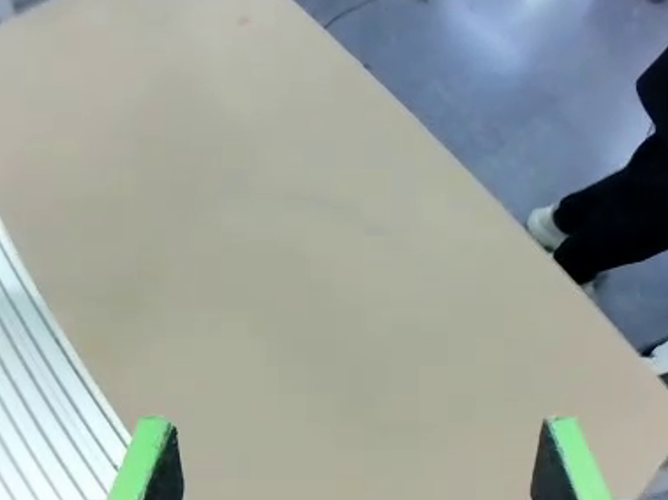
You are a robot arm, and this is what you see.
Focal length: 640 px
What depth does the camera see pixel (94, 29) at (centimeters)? About 98.6 cm.
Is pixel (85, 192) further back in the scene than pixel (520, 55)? No.
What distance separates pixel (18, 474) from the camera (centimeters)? About 77.6 cm.
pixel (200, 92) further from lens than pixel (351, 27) No.
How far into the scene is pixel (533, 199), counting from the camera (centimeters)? About 205.7 cm.
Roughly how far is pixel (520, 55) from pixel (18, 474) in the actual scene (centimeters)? About 228.0 cm.
